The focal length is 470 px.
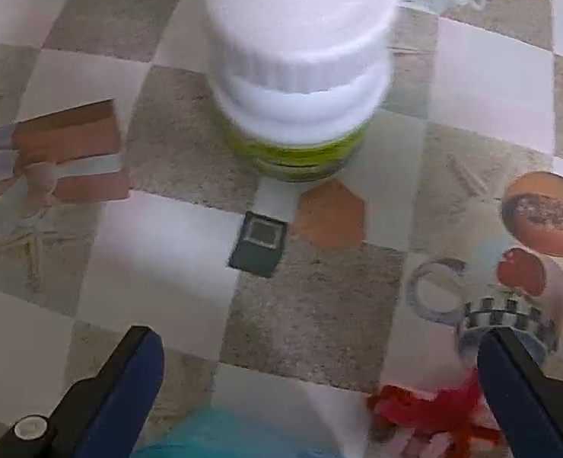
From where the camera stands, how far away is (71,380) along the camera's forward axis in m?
0.184

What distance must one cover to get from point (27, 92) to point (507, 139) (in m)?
0.239

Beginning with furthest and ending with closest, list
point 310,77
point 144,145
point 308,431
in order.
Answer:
1. point 144,145
2. point 308,431
3. point 310,77

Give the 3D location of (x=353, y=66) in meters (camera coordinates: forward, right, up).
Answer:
(0.107, 0.017, 0.039)

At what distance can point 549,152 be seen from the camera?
0.197 meters

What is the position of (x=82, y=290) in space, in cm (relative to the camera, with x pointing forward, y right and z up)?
(19.1, -8.7, -2.7)

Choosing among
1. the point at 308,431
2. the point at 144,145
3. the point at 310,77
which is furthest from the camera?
the point at 144,145

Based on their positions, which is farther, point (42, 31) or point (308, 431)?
point (42, 31)

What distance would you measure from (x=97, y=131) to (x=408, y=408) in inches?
7.03

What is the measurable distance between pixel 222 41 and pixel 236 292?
0.366ft

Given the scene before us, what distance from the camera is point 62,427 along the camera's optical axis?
3.00 inches

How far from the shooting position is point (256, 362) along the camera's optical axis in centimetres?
18.5

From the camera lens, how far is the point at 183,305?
7.46 inches

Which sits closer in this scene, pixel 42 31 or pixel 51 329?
pixel 51 329

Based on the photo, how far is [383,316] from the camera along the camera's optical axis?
18.7cm

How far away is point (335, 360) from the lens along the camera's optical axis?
0.184 metres

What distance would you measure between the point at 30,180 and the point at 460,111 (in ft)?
0.677

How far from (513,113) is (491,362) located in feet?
0.475

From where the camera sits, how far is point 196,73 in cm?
20.7

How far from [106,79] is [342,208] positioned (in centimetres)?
12.9

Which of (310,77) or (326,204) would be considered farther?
(326,204)

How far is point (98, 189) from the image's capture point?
0.651 feet

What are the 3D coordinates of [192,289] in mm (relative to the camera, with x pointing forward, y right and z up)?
(191, -37, -25)
